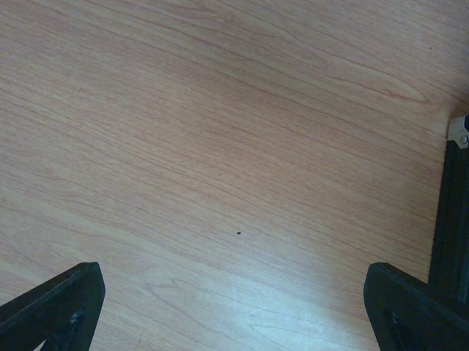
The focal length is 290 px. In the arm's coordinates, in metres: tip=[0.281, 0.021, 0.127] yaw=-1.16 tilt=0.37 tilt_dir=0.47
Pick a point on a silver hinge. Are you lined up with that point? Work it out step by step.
Silver hinge: at (458, 133)
Going straight down, the gripper lands at: (237, 213)
Gap right in the picture ≈ 0.147 m
Gap up in the picture ≈ 0.057 m
Picture right, in the arm's axes = (cos(yaw), sin(yaw)) = (cos(-1.16), sin(-1.16)) = (0.399, -0.917)
Picture up, in the arm's axes = (-sin(yaw), cos(yaw)) = (0.917, 0.399)
Move = gap right × picture right + gap up × picture up = 0.147 × (0.399, -0.917) + 0.057 × (0.917, 0.399) = (0.111, -0.112) m
Target = tip + move = (0.281, 0.021) + (0.111, -0.112) = (0.392, -0.091) m
Distance to move = √(0.111² + (-0.112)²) = 0.158 m
Lined up (within 0.02 m)? 0.158 ≥ 0.02, so no
